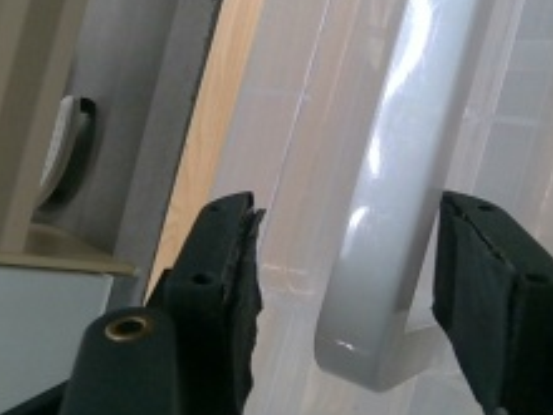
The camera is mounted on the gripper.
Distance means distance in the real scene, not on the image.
1. how far between the spot at pixel [96, 290] and the spot at pixel [43, 184]
0.54 m.
2. Camera-to-spot at pixel [177, 31] range?
1.66 m.
3. Say the depth of the spot at pixel [121, 204].
1.71 m.
